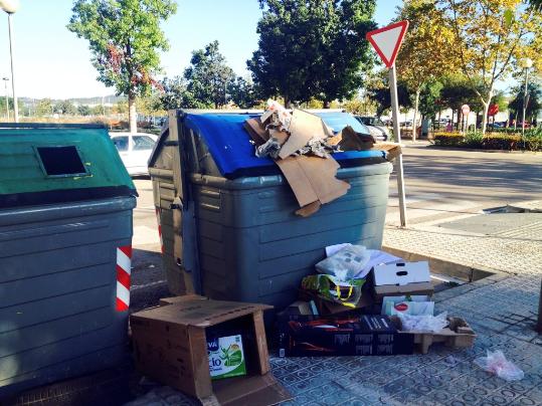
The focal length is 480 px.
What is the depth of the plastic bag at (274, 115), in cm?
377.5
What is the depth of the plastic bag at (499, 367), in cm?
304.3
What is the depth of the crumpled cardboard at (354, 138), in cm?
404.3
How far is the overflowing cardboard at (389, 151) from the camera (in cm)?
434.8
